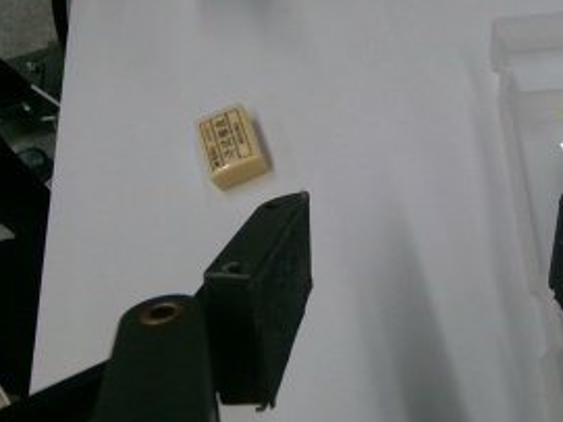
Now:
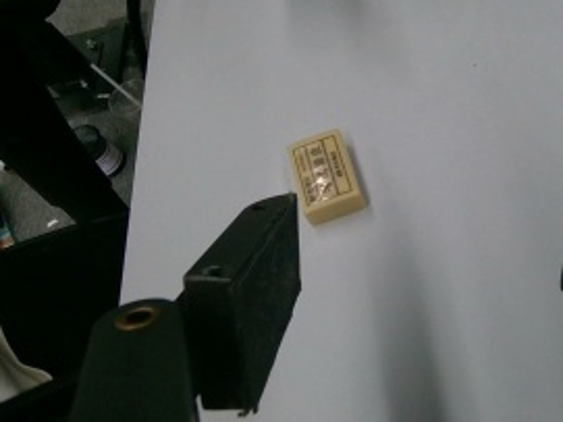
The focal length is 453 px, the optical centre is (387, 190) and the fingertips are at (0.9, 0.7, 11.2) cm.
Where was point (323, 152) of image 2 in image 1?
[227, 124]
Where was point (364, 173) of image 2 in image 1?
[268, 141]
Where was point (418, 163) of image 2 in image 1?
[316, 128]
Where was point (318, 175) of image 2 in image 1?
[222, 144]
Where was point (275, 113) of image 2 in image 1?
[186, 96]
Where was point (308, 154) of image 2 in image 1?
[213, 127]
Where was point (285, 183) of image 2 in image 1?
[196, 157]
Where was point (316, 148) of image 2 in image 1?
[221, 121]
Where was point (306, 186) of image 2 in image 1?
[211, 154]
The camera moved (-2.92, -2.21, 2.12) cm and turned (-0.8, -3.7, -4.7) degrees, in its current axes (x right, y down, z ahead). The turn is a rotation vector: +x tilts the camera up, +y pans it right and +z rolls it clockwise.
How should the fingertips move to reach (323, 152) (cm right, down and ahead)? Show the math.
Same point in image 1: (227, 124)
Lens distortion: small
Corrected for the turn = (227, 124) rotated by (0.8, 3.7, 4.7) degrees = (265, 107)
Disparity in x = 265 - 323 = -58 px
Pixels from centre = 265 - 387 = -122 px
Depth = (focal length * move right - pixels from centre * move ahead) / disparity = (453 * (-2.92) - (-122) * 2.12) / (-58) = (-1322.76 - (-258.64)) / (-58) = -1064.12 / (-58) = 18.3 cm
Right of the camera = (x - centre x) * depth / focal length = (323 - 387) * 18.3 / 453 = -2.6 cm
Down from the camera = (y - centre y) * depth / focal length = (152 - 190) * 18.3 / 453 = -1.5 cm
From the fingertips = (right, down, depth) - fingertips = (-2.6, -1.5, 18.3) - (0.9, 0.7, 11.2) = (-3.5, -2.2, 7.1) cm
Would the fingertips close on that exact spot? no
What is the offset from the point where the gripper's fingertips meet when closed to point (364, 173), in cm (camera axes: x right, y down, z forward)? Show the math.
Same point in image 1: (268, 141)
Lens distortion: small
Corrected for the turn = (268, 141) rotated by (0.8, 3.7, 4.7) degrees = (303, 127)
Disparity in x = 303 - 364 = -61 px
Pixels from centre = 303 - 387 = -84 px
Depth = (focal length * move right - pixels from centre * move ahead) / disparity = (453 * (-2.92) - (-84) * 2.12) / (-61) = (-1322.76 - (-178.08)) / (-61) = -1144.68 / (-61) = 18.8 cm
Right of the camera = (x - centre x) * depth / focal length = (364 - 387) * 18.8 / 453 = -1.0 cm
Down from the camera = (y - centre y) * depth / focal length = (173 - 190) * 18.8 / 453 = -0.7 cm
From the fingertips = (right, down, depth) - fingertips = (-1.0, -0.7, 18.8) - (0.9, 0.7, 11.2) = (-1.9, -1.4, 7.6) cm
Would the fingertips close on that exact spot? no
